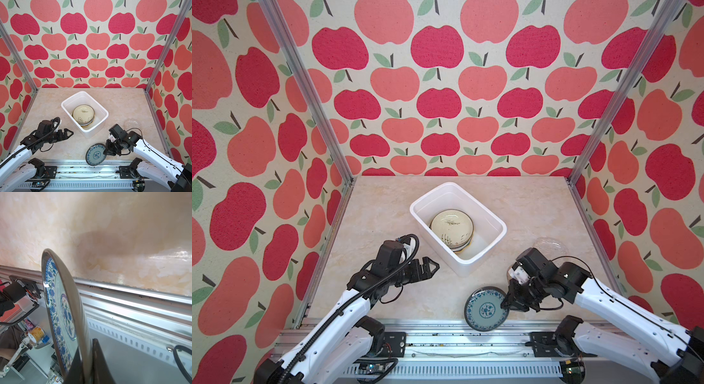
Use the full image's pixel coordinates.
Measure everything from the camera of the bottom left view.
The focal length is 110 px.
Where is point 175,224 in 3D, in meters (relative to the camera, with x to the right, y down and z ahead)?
(0.074, -0.056, 0.104)

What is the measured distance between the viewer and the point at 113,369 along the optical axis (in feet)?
1.322

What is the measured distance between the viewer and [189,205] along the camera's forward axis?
93 millimetres

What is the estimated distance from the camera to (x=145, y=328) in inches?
8.06

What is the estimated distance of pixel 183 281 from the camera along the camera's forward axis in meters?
0.129

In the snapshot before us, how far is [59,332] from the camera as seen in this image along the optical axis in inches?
6.83

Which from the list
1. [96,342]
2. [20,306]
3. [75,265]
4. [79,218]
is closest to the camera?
[96,342]

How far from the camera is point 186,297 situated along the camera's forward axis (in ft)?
0.470

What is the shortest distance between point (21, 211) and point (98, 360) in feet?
0.874

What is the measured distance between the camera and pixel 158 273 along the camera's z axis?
137 millimetres

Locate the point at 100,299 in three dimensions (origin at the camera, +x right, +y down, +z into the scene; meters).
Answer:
(0.009, 0.023, 0.228)

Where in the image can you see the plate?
(64, 308)

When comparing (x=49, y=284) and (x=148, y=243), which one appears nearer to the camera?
(x=148, y=243)

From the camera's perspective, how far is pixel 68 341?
161mm

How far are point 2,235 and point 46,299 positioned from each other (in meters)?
0.270

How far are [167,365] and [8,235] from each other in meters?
0.473

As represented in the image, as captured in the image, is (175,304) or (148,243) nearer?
(148,243)

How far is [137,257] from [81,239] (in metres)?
0.085
